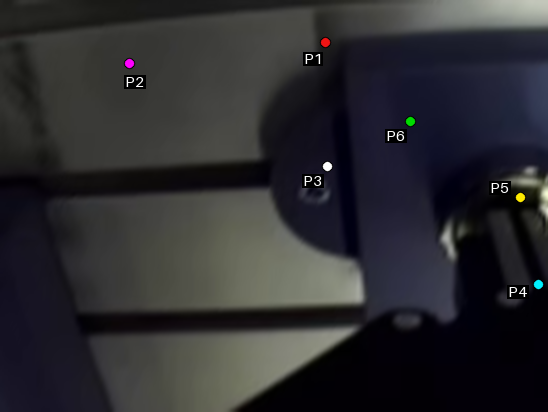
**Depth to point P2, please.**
roughly 20 cm

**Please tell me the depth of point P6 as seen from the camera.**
roughly 18 cm

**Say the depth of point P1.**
roughly 19 cm

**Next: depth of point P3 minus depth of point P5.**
roughly 3 cm

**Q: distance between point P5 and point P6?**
roughly 3 cm

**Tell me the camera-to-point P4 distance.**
roughly 14 cm

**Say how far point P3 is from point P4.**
roughly 7 cm

